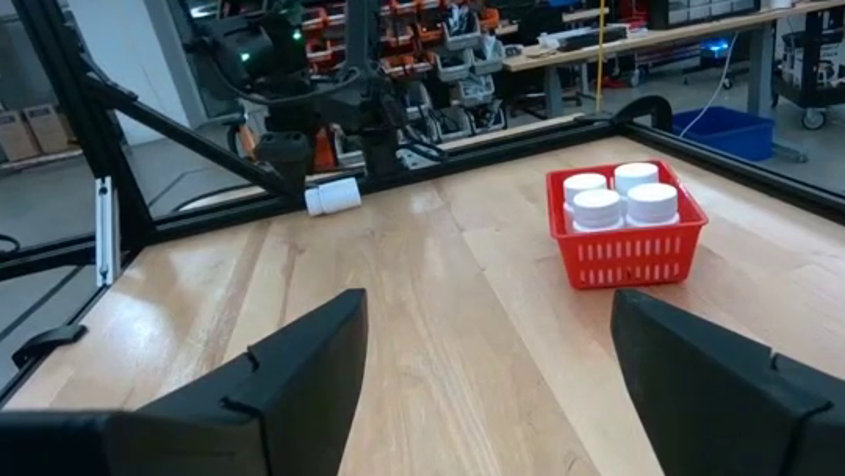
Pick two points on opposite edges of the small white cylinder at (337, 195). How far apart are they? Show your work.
Actual size ≈ 7.1 cm
Opposite edges: (307, 203), (357, 191)
Size in pixels = √((357 - 307)² + (203 - 191)²) = 51 px
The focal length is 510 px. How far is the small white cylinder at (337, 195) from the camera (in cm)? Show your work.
Depth = focal length × actual size / size in pixels = 510 × 7.1 / 51 = 71.0 cm
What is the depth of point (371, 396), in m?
0.344
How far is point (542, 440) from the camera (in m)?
0.284
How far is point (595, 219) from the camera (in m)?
0.400
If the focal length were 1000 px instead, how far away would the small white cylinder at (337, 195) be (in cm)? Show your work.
Depth = focal length × actual size / size in pixels = 1000 × 7.1 / 51 = 139.2 cm
